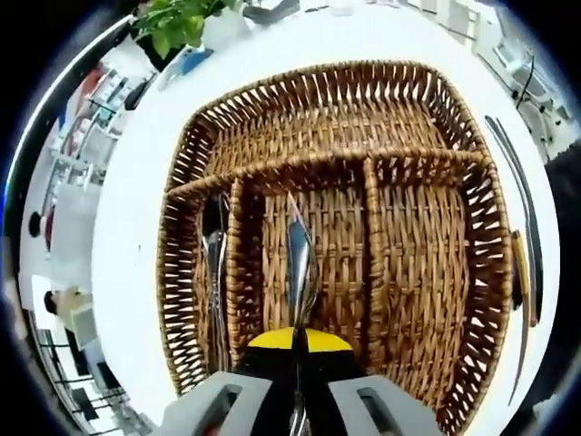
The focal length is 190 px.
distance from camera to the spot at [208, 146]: 7.1 in
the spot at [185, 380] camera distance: 4.9 in
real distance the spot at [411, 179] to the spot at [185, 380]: 10.6 in
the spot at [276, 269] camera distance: 5.7 in
